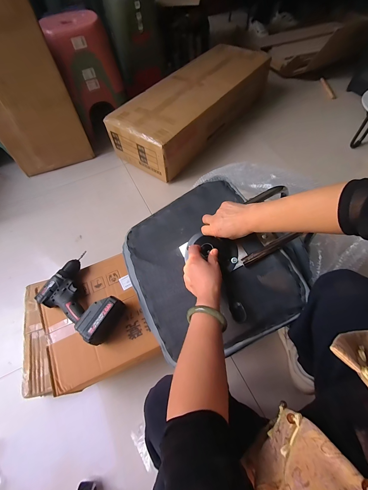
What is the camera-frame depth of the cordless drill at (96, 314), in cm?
60.8
